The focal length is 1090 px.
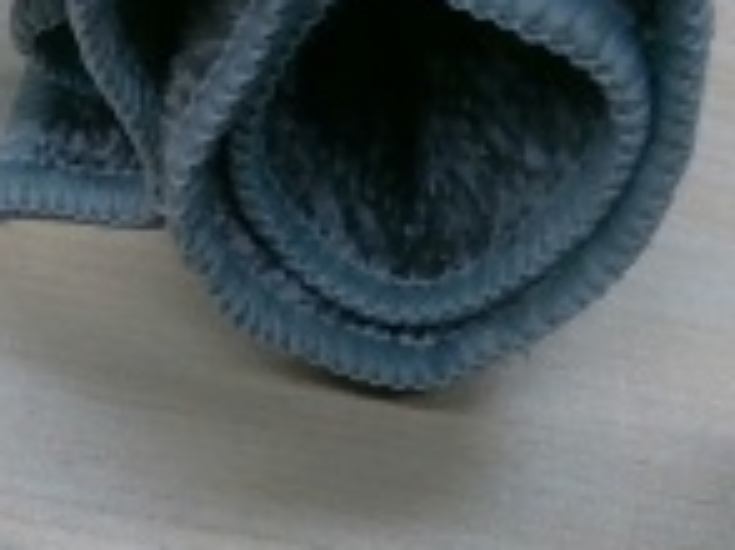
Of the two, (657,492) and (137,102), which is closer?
(137,102)

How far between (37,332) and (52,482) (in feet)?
0.055

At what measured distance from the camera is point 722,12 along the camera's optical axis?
149 mm

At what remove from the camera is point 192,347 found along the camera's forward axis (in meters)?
0.110

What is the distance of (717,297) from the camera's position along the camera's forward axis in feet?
0.406

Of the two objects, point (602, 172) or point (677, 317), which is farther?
point (677, 317)

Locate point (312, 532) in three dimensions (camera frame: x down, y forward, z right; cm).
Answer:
(2.4, 10.1, -0.5)

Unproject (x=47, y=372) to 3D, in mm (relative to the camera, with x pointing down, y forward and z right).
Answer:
(10, 106, -32)

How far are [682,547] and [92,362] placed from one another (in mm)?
60

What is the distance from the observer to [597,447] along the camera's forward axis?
111mm

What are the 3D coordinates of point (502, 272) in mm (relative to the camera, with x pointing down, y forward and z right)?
(0, 99, 11)

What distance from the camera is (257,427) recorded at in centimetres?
10.6

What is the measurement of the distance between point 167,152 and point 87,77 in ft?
0.103

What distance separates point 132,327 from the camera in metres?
0.110

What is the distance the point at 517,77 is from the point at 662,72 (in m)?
0.016

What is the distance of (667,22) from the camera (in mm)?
83

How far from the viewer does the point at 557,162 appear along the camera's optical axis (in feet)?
0.318

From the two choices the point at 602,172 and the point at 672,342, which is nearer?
the point at 602,172

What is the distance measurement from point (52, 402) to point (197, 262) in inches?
1.18

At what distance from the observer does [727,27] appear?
0.147 m
